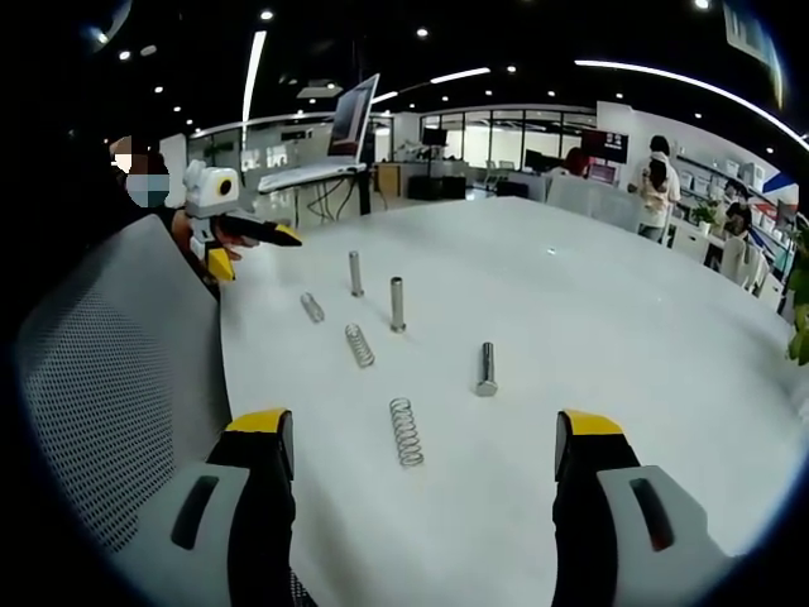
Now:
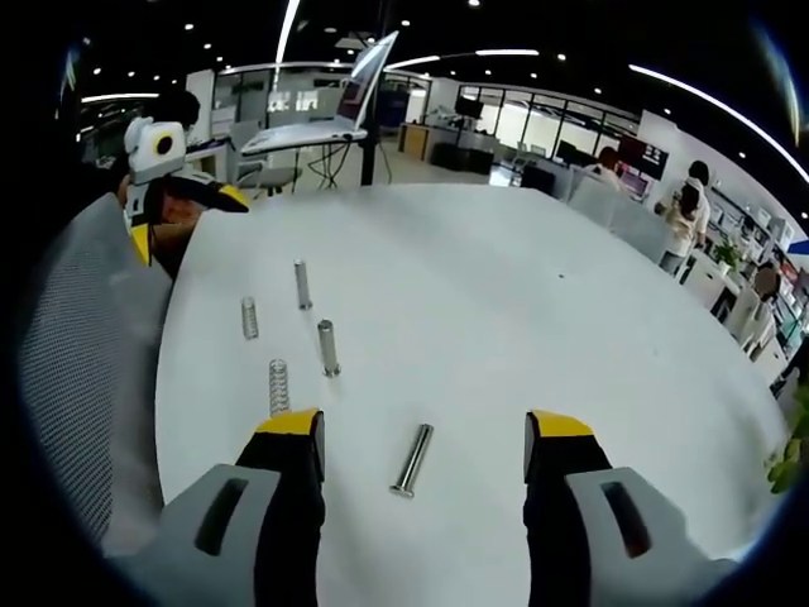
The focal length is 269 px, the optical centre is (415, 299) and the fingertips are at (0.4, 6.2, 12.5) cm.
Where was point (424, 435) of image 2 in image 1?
[488, 349]
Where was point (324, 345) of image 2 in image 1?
[394, 300]
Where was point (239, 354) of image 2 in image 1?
[310, 334]
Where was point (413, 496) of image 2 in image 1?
[496, 391]
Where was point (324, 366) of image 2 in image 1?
[391, 325]
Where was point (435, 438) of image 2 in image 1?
[497, 351]
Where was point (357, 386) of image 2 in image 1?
[423, 335]
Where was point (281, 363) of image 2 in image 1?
[355, 328]
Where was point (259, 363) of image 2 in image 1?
[332, 334]
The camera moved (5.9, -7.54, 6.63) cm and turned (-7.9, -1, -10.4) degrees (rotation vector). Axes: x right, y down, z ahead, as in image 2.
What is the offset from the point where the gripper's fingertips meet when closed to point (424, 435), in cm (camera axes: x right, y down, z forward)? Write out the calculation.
Same point in image 1: (488, 349)
Lens distortion: too large to triangulate
Depth by eye ~ 18.9 cm
Right of the camera ~ 0.7 cm
Down from the camera ~ 10.4 cm
Offset = (right, down, depth) - fingertips = (0.7, 10.4, 18.9) - (0.4, 6.2, 12.5) = (0.3, 4.2, 6.4) cm
Between the fingers? no
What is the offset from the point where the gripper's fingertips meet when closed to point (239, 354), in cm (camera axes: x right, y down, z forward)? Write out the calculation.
Same point in image 1: (310, 334)
Lens distortion: too large to triangulate
Depth by eye ~ 21.6 cm
Right of the camera ~ -17.0 cm
Down from the camera ~ 5.3 cm
Offset = (right, down, depth) - fingertips = (-17.0, 5.3, 21.6) - (0.4, 6.2, 12.5) = (-17.4, -0.9, 9.1) cm
Between the fingers? no
